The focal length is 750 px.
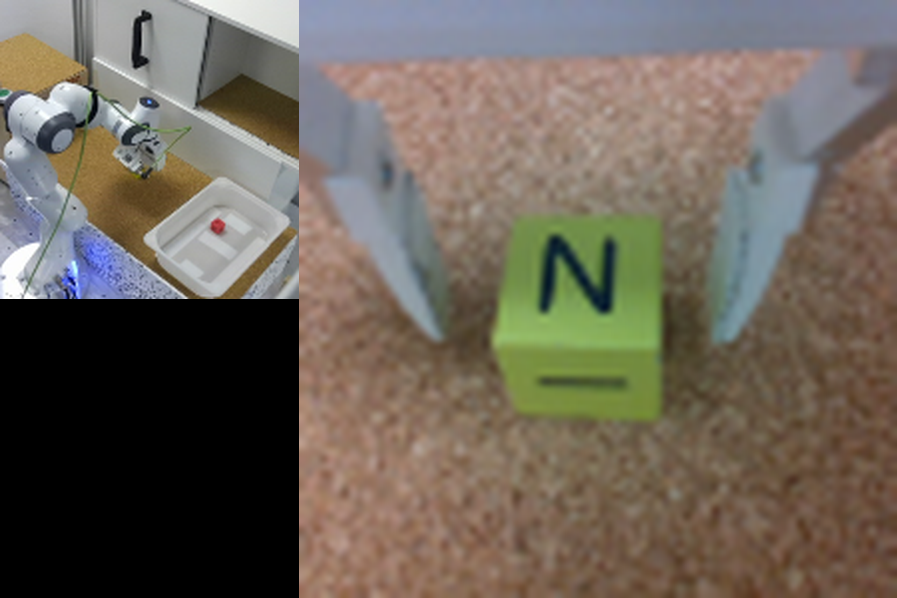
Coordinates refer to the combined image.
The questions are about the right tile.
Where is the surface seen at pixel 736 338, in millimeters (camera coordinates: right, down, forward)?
(33, 10, 188)

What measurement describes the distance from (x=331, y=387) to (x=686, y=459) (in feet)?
0.292

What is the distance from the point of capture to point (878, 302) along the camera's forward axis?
191 millimetres

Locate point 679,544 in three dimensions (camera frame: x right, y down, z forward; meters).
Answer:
(0.016, 0.053, 0.161)

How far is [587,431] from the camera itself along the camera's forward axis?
17.7 cm

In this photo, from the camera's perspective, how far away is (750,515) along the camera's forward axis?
164 millimetres

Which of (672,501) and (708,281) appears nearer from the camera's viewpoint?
(672,501)

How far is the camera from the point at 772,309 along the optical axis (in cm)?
19.2

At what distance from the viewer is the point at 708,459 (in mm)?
171

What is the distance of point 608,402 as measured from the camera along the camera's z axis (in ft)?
0.591

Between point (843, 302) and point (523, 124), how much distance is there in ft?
0.363

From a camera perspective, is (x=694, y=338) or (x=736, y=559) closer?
(x=736, y=559)

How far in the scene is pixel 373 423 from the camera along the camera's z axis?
0.593 ft

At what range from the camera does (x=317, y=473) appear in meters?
0.175

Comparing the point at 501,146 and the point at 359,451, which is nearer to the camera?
the point at 359,451

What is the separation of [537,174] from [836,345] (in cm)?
9.8

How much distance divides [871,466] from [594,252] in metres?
0.079
